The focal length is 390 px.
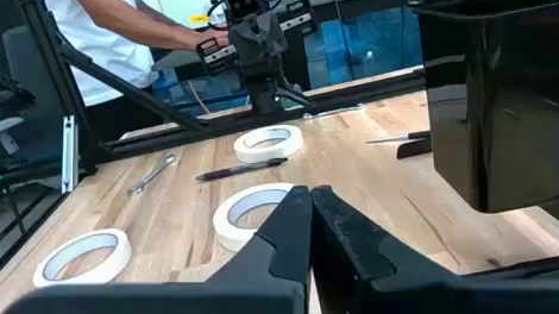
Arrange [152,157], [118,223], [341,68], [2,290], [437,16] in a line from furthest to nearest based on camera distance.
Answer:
[341,68], [152,157], [118,223], [2,290], [437,16]

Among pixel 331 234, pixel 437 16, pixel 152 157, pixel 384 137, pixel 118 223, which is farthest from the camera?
pixel 152 157

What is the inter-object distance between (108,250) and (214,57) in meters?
0.309

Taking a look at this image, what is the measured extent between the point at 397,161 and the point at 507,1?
0.894ft

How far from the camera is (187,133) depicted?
2.527 ft

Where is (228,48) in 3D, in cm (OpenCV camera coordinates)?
(-7.8, -16.8, 58.3)

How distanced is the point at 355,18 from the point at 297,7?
1.802 feet

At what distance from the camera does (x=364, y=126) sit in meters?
0.650

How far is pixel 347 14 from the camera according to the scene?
105.8 cm

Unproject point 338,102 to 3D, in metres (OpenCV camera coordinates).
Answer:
(0.118, -0.109, 0.769)

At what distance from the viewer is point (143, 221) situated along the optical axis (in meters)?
0.511

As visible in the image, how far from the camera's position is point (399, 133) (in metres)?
0.595

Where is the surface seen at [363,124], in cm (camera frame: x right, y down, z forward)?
(14.4, -5.7, 66.3)

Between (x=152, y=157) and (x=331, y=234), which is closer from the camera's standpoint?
(x=331, y=234)

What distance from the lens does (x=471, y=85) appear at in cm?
22.8

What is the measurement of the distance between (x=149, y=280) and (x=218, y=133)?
1.338 ft

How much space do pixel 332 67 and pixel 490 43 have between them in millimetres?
860

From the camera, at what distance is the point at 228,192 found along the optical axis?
53.6 centimetres

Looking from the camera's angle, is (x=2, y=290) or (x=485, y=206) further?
(x=2, y=290)

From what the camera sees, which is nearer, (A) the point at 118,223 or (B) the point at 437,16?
(B) the point at 437,16

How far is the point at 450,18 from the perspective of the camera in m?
0.224

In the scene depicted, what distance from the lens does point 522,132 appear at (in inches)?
9.34

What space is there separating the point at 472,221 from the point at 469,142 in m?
0.154
